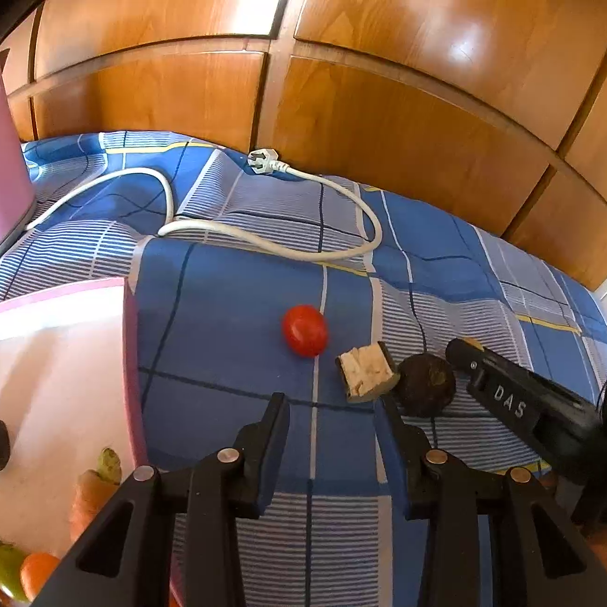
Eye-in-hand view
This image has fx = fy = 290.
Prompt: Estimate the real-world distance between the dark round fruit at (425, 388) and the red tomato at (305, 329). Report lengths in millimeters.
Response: 77 mm

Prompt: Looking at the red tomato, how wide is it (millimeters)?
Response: 25 mm

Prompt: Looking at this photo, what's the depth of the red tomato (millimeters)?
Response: 161 mm

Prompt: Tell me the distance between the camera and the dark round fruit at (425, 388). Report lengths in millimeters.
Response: 158 mm

